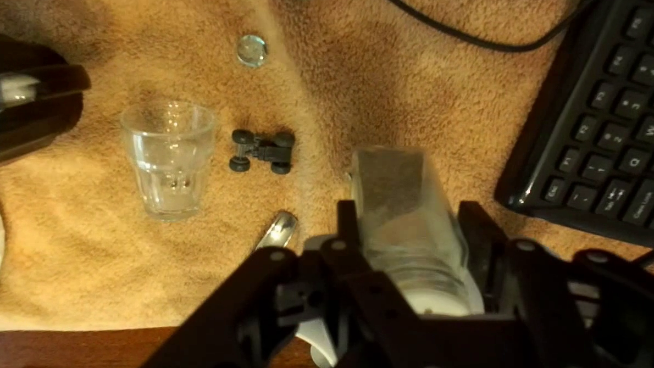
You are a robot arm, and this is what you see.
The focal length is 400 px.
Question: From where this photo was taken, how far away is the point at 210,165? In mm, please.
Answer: I'd say 262 millimeters.

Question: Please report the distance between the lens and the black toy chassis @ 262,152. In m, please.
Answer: 0.248 meters.

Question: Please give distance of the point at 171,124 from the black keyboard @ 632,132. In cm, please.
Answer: Around 27.1 centimeters.

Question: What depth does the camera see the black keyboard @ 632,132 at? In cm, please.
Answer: About 22.5 centimeters.

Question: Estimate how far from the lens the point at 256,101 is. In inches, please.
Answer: Around 9.9 inches.

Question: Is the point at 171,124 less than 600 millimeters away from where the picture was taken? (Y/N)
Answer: Y

